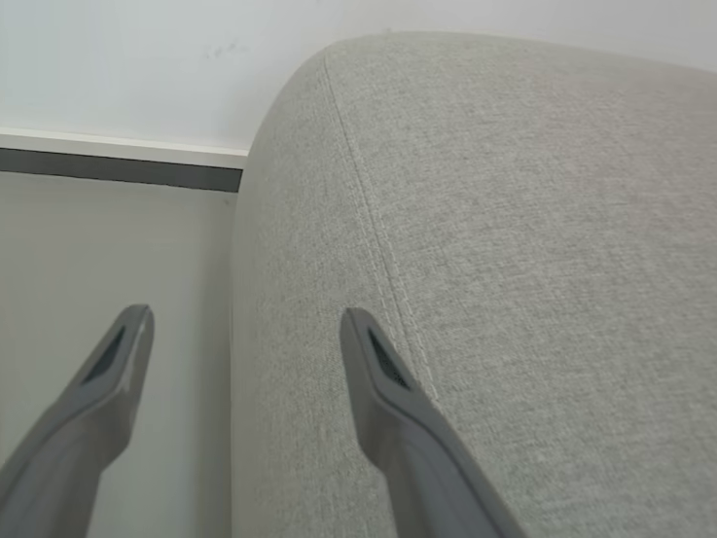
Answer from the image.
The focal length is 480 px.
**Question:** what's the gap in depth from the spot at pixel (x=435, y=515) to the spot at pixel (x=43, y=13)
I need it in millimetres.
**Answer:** roughly 400 millimeters

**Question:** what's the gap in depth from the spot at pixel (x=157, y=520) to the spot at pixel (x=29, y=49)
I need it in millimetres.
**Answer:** roughly 114 millimeters

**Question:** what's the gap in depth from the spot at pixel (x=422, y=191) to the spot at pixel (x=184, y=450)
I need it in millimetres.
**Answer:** roughly 201 millimeters

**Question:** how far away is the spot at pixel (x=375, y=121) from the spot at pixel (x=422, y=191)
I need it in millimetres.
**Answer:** roughly 62 millimeters

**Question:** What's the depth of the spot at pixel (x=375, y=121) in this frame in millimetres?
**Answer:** roughly 259 millimeters

